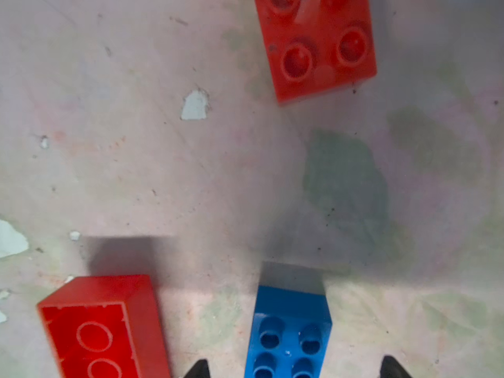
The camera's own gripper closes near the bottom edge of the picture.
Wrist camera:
Depth of the dark blue brick seen at [285, 352] from the viewer? (Unit: centimetres) A rough figure will do. Reply in plain English.
Answer: The scene depth at the dark blue brick seen at [285, 352] is 11 centimetres.
am I lined up on the dark blue brick seen at [285, 352] to within 2 centimetres
Answer: Yes.
